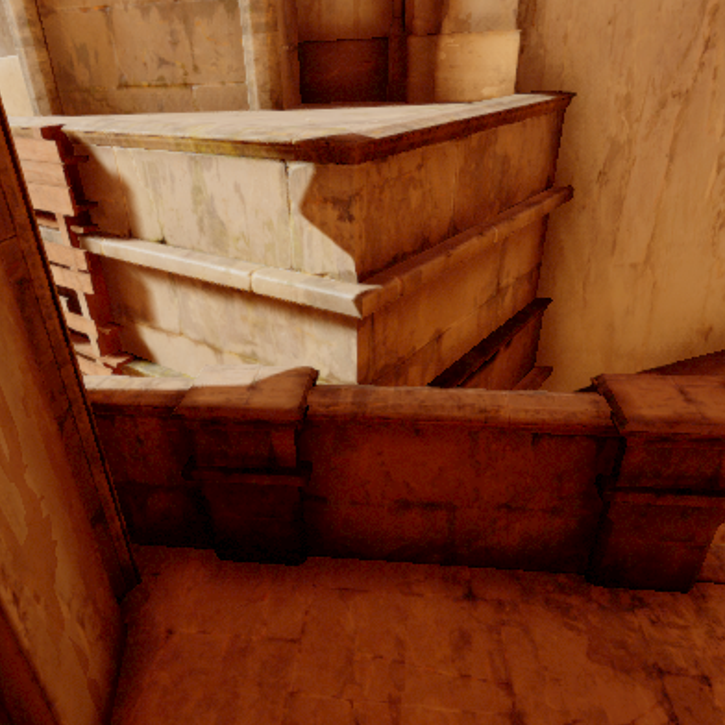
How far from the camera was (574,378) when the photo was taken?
7.97m

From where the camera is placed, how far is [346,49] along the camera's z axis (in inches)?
259

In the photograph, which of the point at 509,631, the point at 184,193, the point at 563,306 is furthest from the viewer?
the point at 563,306

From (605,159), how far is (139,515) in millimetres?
5945

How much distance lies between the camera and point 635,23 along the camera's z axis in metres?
6.27

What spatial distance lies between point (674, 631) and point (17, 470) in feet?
11.4

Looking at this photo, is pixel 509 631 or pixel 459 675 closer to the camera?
pixel 459 675

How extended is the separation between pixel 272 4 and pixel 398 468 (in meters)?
4.58

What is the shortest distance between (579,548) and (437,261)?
7.41ft

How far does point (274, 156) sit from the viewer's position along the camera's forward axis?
13.2 feet

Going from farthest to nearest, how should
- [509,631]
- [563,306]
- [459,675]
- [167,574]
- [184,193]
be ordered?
[563,306]
[184,193]
[167,574]
[509,631]
[459,675]

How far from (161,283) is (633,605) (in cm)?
442

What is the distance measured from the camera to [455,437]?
3323mm

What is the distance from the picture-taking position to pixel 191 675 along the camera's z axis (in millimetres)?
2992

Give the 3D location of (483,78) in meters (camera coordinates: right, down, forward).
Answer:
(1.12, -2.65, 6.08)

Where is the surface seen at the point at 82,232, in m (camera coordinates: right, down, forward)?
(-2.54, -1.14, 5.34)

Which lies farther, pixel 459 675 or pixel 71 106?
pixel 71 106

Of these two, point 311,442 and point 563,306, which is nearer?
point 311,442

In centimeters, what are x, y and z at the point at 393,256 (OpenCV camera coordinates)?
(20, -73, 437)

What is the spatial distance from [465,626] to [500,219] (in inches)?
143

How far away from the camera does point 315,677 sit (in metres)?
3.00

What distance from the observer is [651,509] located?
332 cm

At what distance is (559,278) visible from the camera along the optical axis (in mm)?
7296
